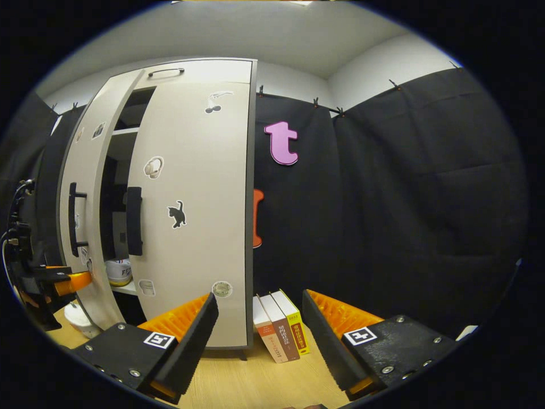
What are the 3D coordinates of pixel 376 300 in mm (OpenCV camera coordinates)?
(536, 535, 679)

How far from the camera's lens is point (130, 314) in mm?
432

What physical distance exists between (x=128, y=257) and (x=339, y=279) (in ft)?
3.522

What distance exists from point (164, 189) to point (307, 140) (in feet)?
2.932

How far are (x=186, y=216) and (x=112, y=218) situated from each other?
1.685 ft

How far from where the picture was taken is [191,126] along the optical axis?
1.055ft

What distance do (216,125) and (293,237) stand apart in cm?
70.6

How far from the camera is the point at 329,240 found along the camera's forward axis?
96.6 cm

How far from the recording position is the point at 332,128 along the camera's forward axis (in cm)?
108.7

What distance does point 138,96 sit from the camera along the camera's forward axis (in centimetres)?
36.1

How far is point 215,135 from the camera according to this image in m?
0.340

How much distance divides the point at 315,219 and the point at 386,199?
0.395 metres

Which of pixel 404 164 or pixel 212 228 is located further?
pixel 404 164

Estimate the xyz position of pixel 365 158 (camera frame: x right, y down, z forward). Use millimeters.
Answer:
(526, -293, 889)

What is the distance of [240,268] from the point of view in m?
0.342

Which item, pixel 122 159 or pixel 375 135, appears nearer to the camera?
pixel 122 159

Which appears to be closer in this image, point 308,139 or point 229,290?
point 229,290

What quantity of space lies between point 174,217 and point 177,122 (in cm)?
22.8

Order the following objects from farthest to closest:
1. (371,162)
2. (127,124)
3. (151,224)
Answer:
(371,162), (127,124), (151,224)

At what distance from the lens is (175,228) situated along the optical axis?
0.300 meters

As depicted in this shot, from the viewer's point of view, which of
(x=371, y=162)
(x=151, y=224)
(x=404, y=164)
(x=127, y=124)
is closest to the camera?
(x=151, y=224)

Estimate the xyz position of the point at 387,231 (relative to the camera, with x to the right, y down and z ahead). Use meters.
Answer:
(0.555, 0.140, 0.735)

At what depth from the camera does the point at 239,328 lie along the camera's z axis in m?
0.330
